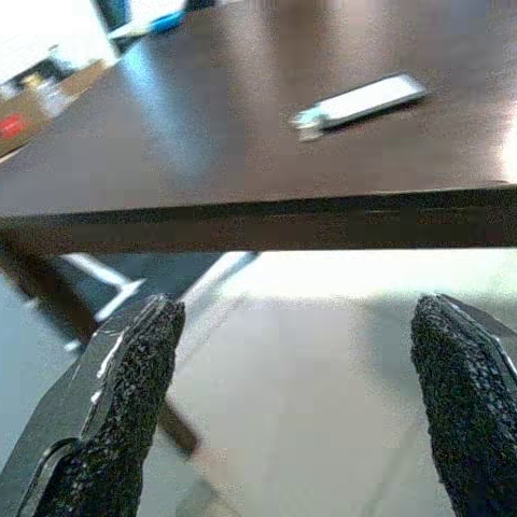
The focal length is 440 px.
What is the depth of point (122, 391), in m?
0.076
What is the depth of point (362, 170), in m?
0.319
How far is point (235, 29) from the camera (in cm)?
83.8
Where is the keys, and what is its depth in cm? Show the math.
Location: (362, 100)
Edge pixels: (296, 128), (418, 82)
Apparent span = √((418 - 296)² + (128 - 82)²) = 130 px
True span ≈ 11.1 cm
Depth = focal length · true span / apparent span = 440 · 11.1 / 130 = 37.6 cm
